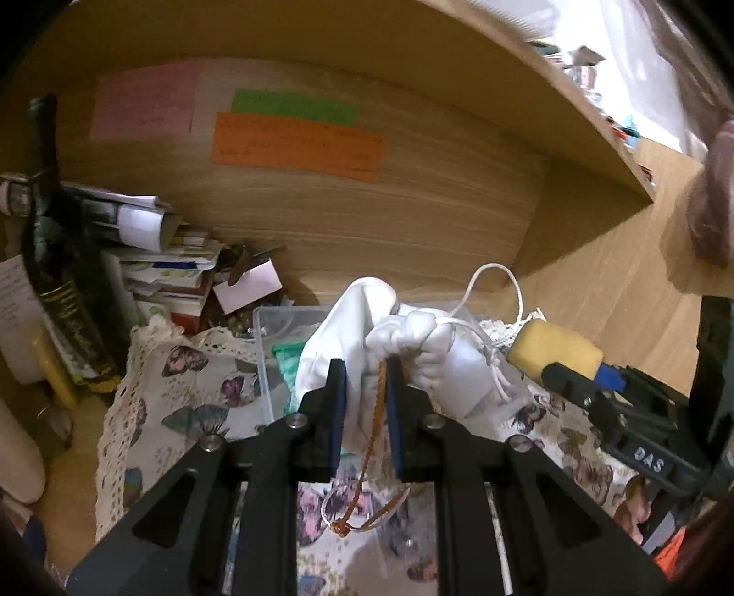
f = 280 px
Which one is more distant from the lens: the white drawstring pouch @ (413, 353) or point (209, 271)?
point (209, 271)
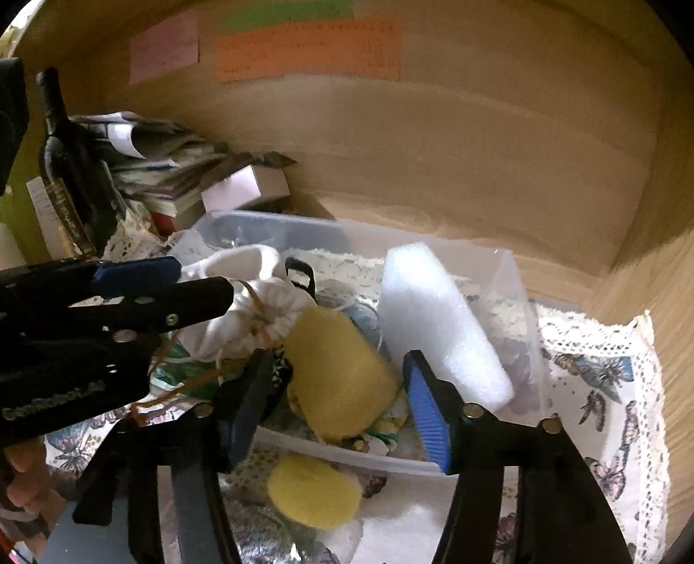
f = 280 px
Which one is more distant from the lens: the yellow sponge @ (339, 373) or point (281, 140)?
point (281, 140)
